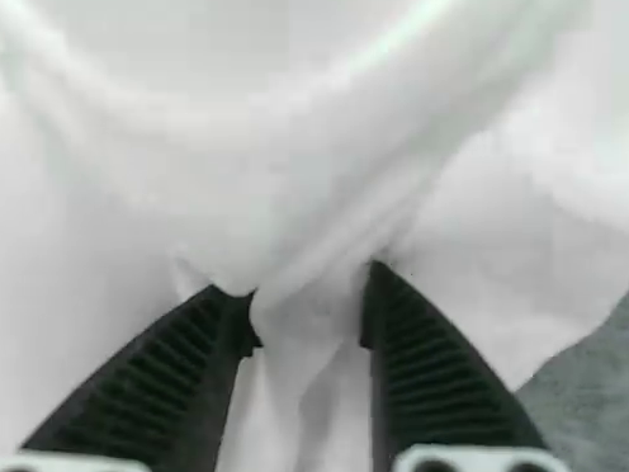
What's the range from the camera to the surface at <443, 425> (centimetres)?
8.8 centimetres.

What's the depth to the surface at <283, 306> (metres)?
0.131 metres.

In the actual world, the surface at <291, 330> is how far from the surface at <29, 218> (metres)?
0.063 metres.

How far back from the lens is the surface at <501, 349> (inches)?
5.2 inches.

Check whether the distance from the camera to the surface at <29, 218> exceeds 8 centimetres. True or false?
True.

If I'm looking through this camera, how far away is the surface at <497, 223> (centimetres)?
12.4 centimetres.

